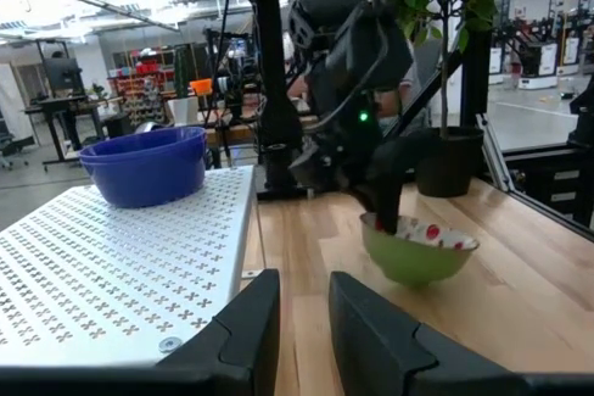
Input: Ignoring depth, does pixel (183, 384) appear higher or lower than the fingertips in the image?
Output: Pixel (183, 384) is lower in the image.
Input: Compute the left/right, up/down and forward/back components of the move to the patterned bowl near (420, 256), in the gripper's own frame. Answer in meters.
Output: Move 0.125 m to the right, 0.100 m down and 0.241 m forward.
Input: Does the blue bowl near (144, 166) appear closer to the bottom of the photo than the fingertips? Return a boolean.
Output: False.
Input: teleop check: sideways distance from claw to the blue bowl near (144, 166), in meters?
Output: 0.134 m to the left, approximately.
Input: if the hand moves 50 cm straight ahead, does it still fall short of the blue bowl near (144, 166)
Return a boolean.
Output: false
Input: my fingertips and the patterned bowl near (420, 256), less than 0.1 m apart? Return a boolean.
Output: false
